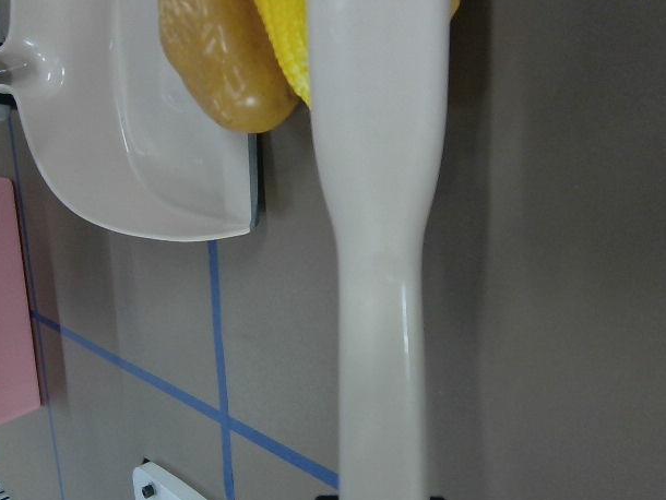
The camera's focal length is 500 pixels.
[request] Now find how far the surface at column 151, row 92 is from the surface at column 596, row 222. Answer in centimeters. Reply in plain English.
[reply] 29.2 centimeters
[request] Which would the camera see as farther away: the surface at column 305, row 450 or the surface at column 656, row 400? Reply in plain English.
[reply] The surface at column 305, row 450 is further away.
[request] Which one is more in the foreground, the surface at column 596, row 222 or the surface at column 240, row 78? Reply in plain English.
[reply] The surface at column 596, row 222 is the nearer one.
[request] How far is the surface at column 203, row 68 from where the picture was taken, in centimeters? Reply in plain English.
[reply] It's about 23.6 centimeters away.
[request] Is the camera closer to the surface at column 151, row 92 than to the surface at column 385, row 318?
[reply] No
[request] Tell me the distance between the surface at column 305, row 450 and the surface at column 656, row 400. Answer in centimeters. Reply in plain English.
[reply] The distance is about 19.7 centimeters.
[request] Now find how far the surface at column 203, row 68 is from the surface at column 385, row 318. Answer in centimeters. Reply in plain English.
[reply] The distance is about 16.3 centimeters.
